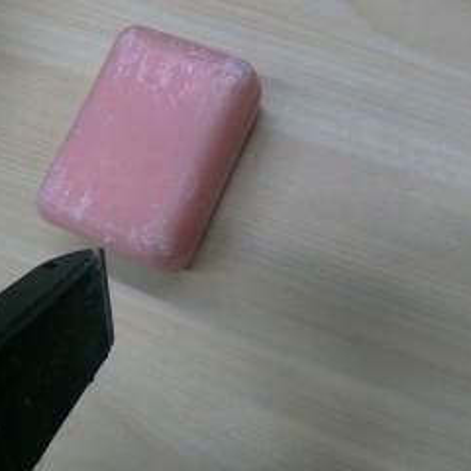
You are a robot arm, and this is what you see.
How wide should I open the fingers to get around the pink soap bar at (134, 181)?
5.4 cm
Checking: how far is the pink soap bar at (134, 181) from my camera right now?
13.7 cm
